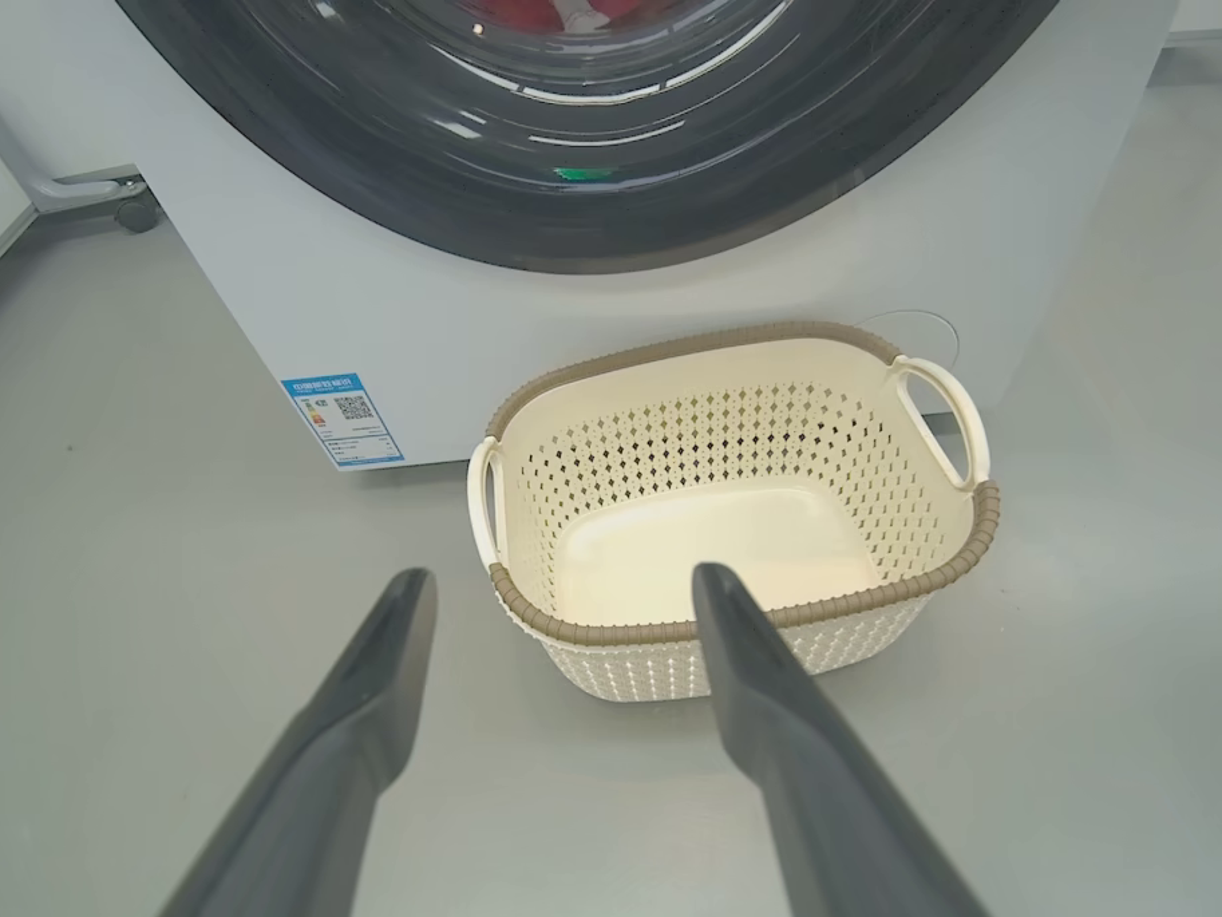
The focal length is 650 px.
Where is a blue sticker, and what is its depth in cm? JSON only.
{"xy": [331, 396], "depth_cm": 53.0}
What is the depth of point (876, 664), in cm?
42.5
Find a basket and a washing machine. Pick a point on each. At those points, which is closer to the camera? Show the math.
Basket: pixel (730, 446), depth ≈ 50.7 cm
Washing machine: pixel (497, 189), depth ≈ 35.4 cm
Comparison: 35.4 < 50.7
Answer: washing machine
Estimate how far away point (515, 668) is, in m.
0.462
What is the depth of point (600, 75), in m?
0.343
